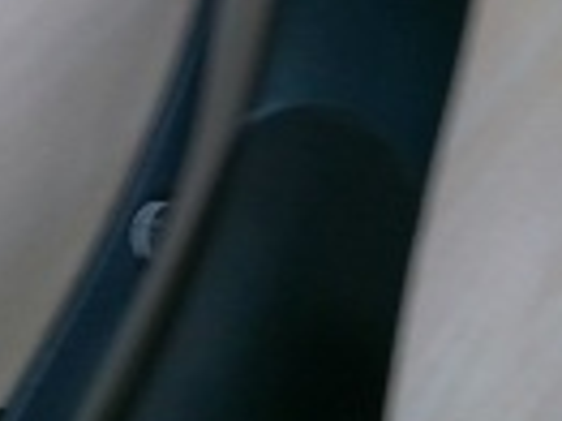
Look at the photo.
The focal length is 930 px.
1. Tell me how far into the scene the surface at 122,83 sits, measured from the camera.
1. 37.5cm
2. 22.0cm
2. 22.0cm
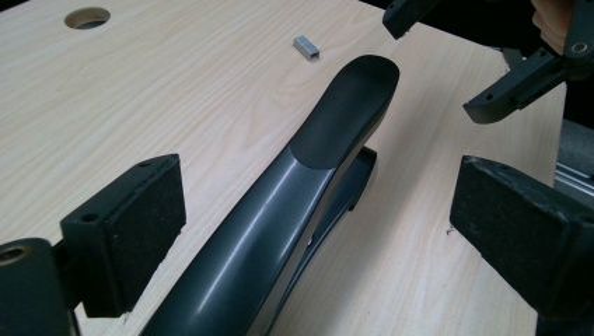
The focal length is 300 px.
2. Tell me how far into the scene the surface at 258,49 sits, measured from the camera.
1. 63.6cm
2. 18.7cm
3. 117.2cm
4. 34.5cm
4. 34.5cm
